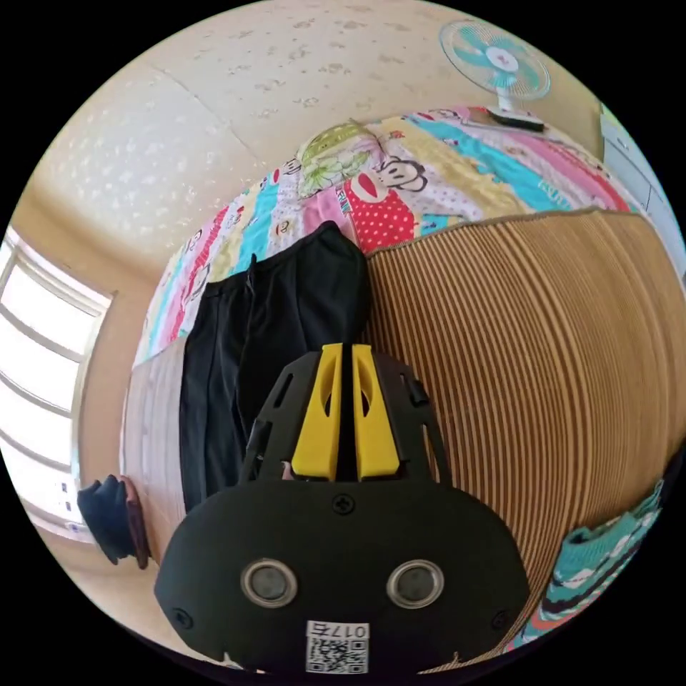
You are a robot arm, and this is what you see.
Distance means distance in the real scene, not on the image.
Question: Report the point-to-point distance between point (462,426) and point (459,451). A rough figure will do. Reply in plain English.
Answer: Straight line: 2 cm.

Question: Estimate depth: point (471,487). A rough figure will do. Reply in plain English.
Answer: 13 cm, roughly.

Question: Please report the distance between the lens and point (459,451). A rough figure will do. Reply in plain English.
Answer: About 15 cm from the camera.

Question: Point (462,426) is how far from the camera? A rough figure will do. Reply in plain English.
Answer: Its depth is about 15 cm.

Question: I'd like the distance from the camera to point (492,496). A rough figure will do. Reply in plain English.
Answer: Looks like 12 cm.

